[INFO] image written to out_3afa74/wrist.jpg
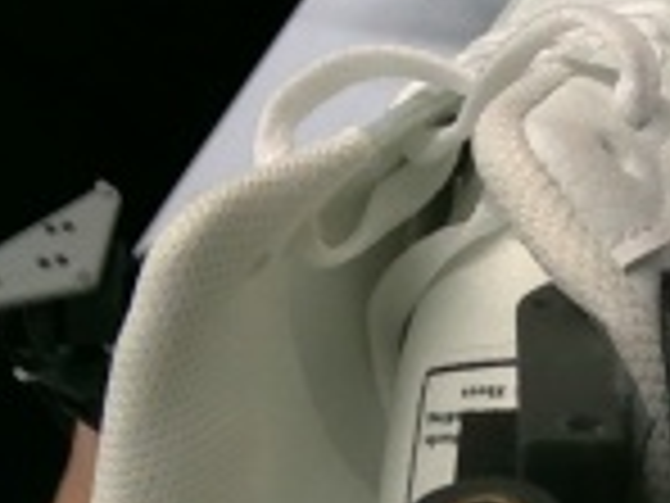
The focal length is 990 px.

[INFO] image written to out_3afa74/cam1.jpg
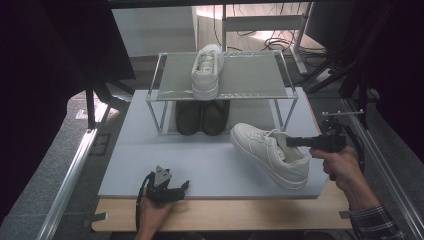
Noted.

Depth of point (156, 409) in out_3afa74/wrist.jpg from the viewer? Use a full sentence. Measured from the camera, point (156, 409) in out_3afa74/wrist.jpg is 12.6 centimetres away.
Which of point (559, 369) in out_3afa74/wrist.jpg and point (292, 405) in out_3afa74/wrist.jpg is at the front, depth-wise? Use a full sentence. Looking at point (559, 369) in out_3afa74/wrist.jpg and point (292, 405) in out_3afa74/wrist.jpg, what sits nearer the lens is point (559, 369) in out_3afa74/wrist.jpg.
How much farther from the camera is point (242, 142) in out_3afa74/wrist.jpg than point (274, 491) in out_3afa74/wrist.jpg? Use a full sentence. From the camera, point (242, 142) in out_3afa74/wrist.jpg is more distant than point (274, 491) in out_3afa74/wrist.jpg by 51.4 centimetres.
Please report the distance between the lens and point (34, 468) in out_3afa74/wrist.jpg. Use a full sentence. Relative to the camera, point (34, 468) in out_3afa74/wrist.jpg sits at a depth of 143.4 centimetres.
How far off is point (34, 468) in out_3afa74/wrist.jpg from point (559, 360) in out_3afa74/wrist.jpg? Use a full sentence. In the real scene, point (559, 360) in out_3afa74/wrist.jpg and point (34, 468) in out_3afa74/wrist.jpg are separated by 143.5 centimetres, point to point.
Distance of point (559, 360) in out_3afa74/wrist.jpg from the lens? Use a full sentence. Point (559, 360) in out_3afa74/wrist.jpg sits 9.1 centimetres from the camera.
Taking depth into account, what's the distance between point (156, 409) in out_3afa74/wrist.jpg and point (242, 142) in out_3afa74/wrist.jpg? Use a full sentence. Point (156, 409) in out_3afa74/wrist.jpg and point (242, 142) in out_3afa74/wrist.jpg sit about 53.9 centimetres from each other.
